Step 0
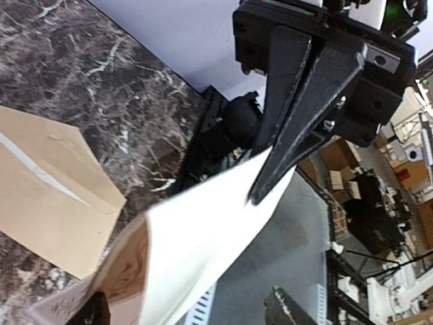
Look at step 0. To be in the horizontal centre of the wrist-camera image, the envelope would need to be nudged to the right.
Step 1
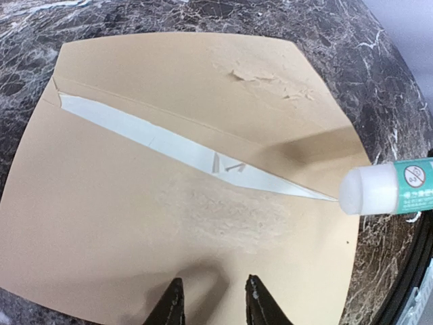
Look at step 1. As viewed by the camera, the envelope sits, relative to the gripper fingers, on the left.
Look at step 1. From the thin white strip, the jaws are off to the right as seen in the photo.
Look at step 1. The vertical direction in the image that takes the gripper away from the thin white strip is down.
